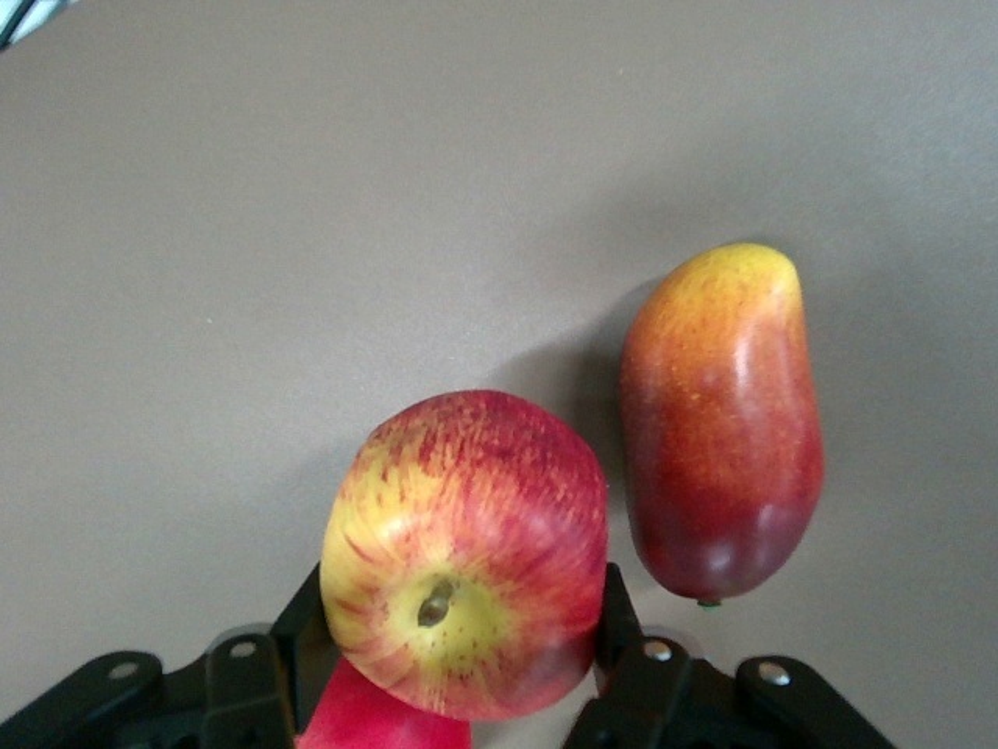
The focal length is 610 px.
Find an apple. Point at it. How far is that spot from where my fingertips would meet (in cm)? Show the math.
Where the fingertips would meet: pixel (466, 609), depth ≈ 16.4 cm
Apple: pixel (462, 565), depth ≈ 11.9 cm
Forward = object depth - fingertip depth = 11.9 - 16.4 = -4.5 cm
Right of the fingertips ≈ 0.2 cm
Down from the fingertips ≈ -2.6 cm
Straight-line distance = √(forward² + right² + down²) = √((-4.5)² + 0.2² + (-2.6)²) = 5.2 cm
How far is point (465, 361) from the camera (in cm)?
25.1
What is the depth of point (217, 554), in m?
0.279
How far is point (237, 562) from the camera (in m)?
0.278
